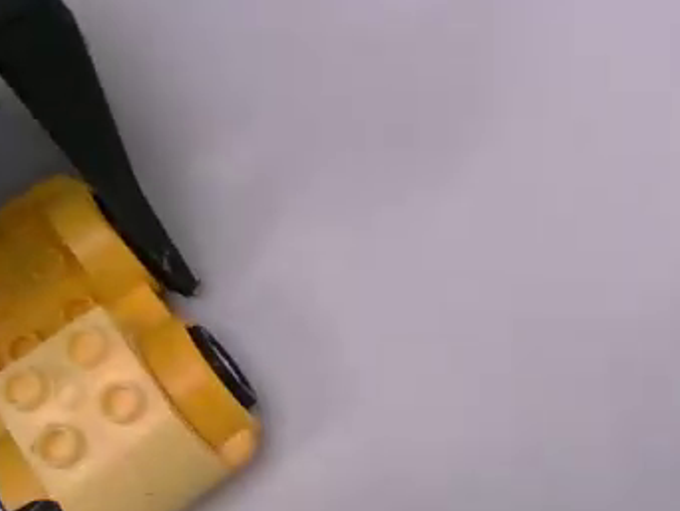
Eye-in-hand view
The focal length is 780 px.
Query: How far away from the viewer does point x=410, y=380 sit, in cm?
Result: Approximately 21.6 centimetres.
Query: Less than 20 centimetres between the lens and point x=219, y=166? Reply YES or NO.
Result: NO
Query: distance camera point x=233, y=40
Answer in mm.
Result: About 258 millimetres.
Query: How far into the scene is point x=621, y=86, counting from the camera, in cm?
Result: Approximately 23.6 centimetres.
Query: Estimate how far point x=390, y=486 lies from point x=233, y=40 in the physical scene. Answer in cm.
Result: The distance is about 14.7 centimetres.
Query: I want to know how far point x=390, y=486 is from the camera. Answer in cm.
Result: It's about 20.8 centimetres away.
